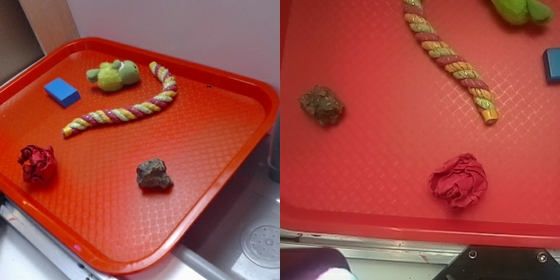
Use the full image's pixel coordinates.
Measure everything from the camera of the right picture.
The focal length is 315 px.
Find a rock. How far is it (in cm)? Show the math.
Position in the image: (321, 104)
Edges: (307, 91), (338, 121)
Apparent size = √((338 - 307)² + (121 - 91)²) = 43 px
Actual size ≈ 3.8 cm
Distance = focal length · actual size / apparent size = 315 · 3.8 / 43 = 27.8 cm
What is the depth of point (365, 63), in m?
0.30
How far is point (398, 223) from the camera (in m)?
0.28
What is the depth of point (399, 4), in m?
0.30
